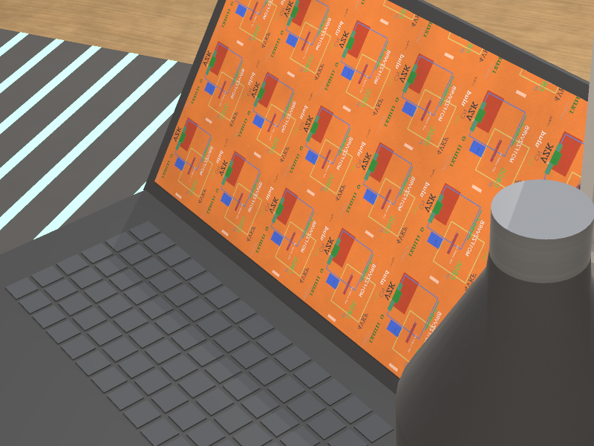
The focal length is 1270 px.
(1) camera to the laptop seen at <284, 233> distance pls
[cm] Leave out the unit.
Solution: 81.7
(2) Depth estimate for the surface at <551, 212>, please. [cm] Leave out the unit.
Solution: 37.1
(3) How far into the scene is the surface at <456, 53>, counting from the camera? [cm] Leave out the unit.
Solution: 73.4
(4) Report the point-to-point distance between the laptop seen at <284, 233> and the surface at <551, 212>. [cm] Leave out the unit.
Solution: 45.4
